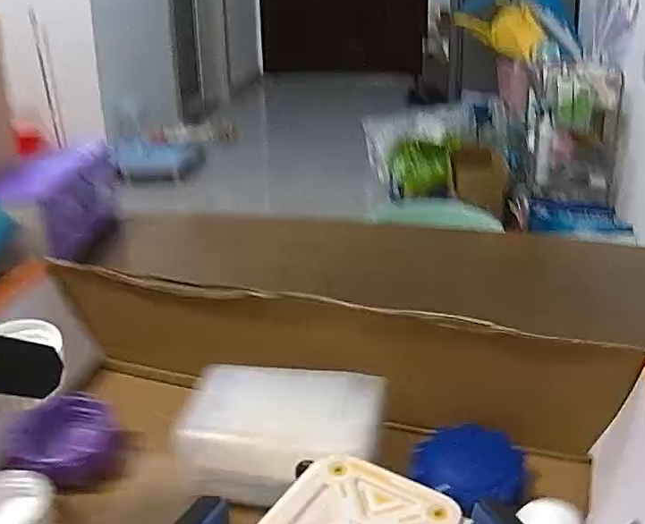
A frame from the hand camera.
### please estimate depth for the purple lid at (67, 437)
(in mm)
298 millimeters

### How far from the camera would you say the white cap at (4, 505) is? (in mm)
266 millimeters

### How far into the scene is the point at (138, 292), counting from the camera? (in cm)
34.4 centimeters

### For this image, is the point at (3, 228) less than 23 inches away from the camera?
yes

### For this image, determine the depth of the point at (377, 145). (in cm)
271.3 centimeters

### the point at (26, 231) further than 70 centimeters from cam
no

